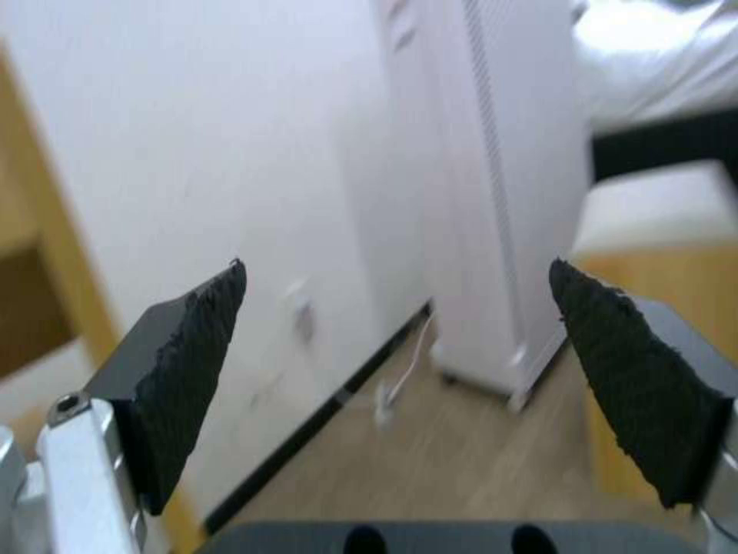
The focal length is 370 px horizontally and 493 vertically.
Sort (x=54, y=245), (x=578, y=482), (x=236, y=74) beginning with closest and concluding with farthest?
(x=54, y=245), (x=578, y=482), (x=236, y=74)

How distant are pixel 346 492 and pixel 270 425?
299 mm

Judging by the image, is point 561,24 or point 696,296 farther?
point 561,24

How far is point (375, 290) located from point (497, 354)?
0.553 metres

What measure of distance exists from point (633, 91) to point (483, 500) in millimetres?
1535

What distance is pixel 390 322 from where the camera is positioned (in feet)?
4.970

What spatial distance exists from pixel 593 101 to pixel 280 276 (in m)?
1.563

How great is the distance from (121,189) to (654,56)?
1.975m

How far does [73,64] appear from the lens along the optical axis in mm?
813

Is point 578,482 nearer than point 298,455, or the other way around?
point 578,482

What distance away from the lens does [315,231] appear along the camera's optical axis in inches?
49.66

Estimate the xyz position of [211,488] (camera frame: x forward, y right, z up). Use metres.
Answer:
(1.041, -0.441, -0.452)

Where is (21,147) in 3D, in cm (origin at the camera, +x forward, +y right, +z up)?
(26.1, -24.3, 6.6)

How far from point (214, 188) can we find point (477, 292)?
751mm

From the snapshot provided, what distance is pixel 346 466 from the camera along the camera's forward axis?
1.097 metres

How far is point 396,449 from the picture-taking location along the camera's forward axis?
108.0cm

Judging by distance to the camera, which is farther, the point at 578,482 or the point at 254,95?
the point at 254,95

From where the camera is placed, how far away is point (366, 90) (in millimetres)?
1397

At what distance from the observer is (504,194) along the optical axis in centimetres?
89.7

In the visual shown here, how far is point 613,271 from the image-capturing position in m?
0.640

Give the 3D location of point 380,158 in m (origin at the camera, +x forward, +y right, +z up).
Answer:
(1.454, 0.046, 0.337)

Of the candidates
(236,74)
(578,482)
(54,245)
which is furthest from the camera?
(236,74)

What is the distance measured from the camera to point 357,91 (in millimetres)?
1372
